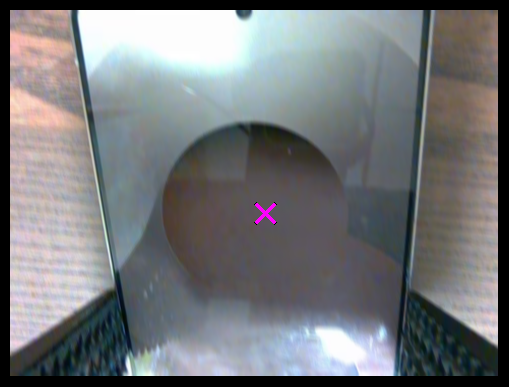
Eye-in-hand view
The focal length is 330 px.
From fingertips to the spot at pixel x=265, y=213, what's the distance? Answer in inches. 1.2 inches
